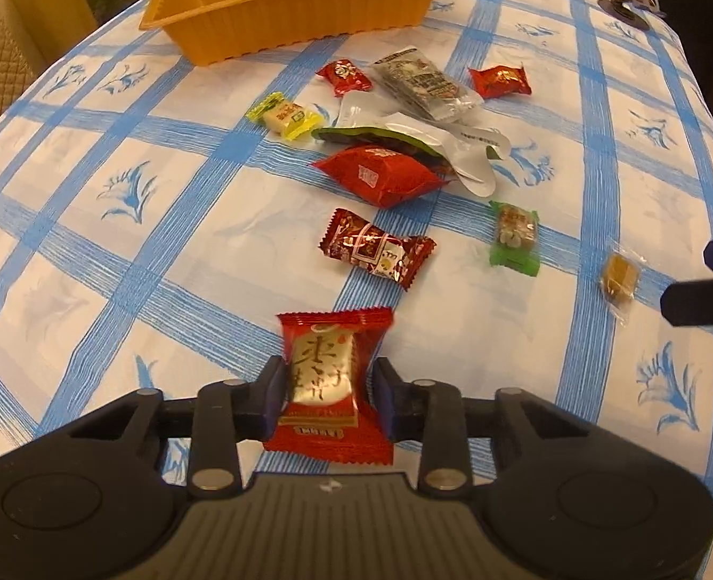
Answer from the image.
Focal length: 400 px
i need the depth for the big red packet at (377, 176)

Somewhere near 19.8cm.

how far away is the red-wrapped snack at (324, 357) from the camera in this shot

About 14.6cm.

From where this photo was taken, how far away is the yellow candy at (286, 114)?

The camera is 24.0cm from the yellow candy at (286, 114).

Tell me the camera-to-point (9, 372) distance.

Depth: 17.5cm.

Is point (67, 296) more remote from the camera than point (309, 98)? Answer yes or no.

no

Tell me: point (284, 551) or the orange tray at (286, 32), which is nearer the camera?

Point (284, 551) sits closer.

